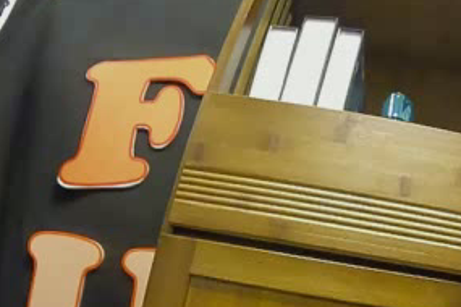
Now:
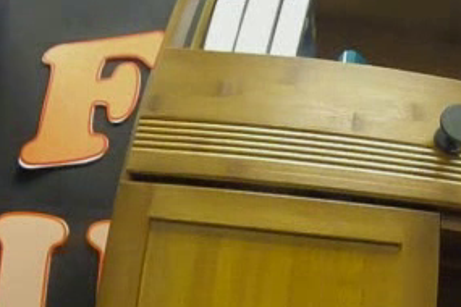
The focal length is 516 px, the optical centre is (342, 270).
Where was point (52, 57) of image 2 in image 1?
[96, 74]
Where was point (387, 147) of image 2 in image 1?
[433, 215]
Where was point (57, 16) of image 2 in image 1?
[103, 31]
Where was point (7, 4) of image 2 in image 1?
[53, 14]
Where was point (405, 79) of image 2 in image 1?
[454, 142]
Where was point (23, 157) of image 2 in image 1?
[62, 176]
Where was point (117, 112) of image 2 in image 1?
[159, 137]
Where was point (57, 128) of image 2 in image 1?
[98, 148]
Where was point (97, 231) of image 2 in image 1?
[134, 259]
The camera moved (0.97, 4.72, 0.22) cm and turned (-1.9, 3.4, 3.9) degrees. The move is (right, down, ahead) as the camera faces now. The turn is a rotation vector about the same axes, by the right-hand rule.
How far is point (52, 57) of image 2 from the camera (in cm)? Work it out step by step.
In image 1: (96, 74)
Lens distortion: too large to triangulate
Depth ~ 80.8 cm
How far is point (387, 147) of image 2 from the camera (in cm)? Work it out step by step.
In image 1: (433, 215)
Lens distortion: too large to triangulate
Depth ~ 43.4 cm
